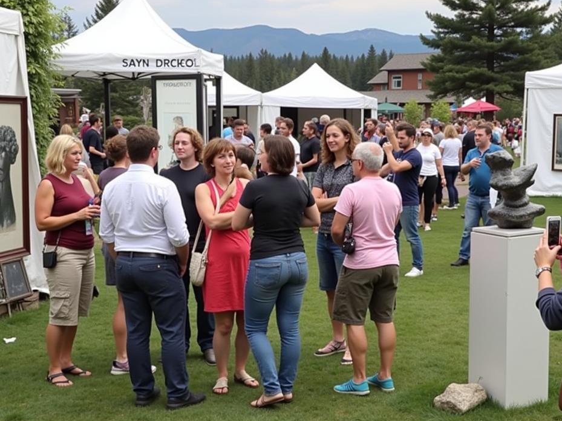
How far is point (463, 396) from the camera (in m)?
5.188
